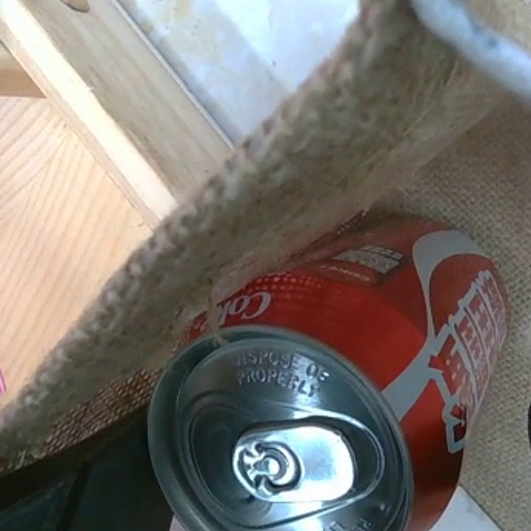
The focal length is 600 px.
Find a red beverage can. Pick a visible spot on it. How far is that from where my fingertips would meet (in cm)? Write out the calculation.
Where the fingertips would meet: pixel (359, 410), depth ~ 14.9 cm
Red beverage can: pixel (311, 420), depth ~ 10.0 cm
Forward = object depth - fingertip depth = 10.0 - 14.9 = -4.9 cm
Right of the fingertips ~ -0.8 cm
Down from the fingertips ~ -0.5 cm
Total distance = sqrt(forward**2 + right**2 + down**2) = sqrt((-4.9)**2 + (-0.8)**2 + (-0.5)**2) = 5.0 cm
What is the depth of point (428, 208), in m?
0.199
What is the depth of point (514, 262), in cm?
19.5
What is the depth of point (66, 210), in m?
0.250
